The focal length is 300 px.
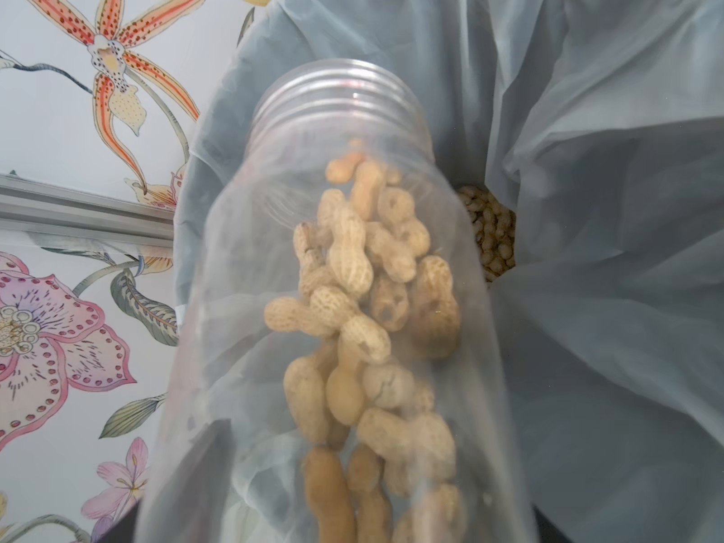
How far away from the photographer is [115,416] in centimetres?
25.3

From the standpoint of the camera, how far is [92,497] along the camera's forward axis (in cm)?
22.5

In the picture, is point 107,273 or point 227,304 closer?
point 227,304

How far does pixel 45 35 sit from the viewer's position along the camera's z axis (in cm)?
19.4

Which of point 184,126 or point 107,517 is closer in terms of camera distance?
point 107,517

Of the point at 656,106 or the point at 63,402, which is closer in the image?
the point at 656,106

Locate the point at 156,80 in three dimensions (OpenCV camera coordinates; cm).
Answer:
(-18.6, -16.2, 25.5)

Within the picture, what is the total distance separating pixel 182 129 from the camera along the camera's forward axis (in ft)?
1.00

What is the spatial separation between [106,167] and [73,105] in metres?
0.07

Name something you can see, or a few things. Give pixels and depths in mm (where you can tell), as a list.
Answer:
- open jar [243,329]: 50 mm
- moldy peanuts [359,291]

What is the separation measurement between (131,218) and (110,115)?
11.5cm

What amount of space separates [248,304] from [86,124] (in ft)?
1.08

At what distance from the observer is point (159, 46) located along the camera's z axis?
0.779ft

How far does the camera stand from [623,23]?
10.5 cm

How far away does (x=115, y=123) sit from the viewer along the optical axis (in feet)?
0.87

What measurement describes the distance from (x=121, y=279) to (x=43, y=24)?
0.22 meters

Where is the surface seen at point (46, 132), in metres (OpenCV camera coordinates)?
(-0.276, -0.114, 0.239)

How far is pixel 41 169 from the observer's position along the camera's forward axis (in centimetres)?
25.9
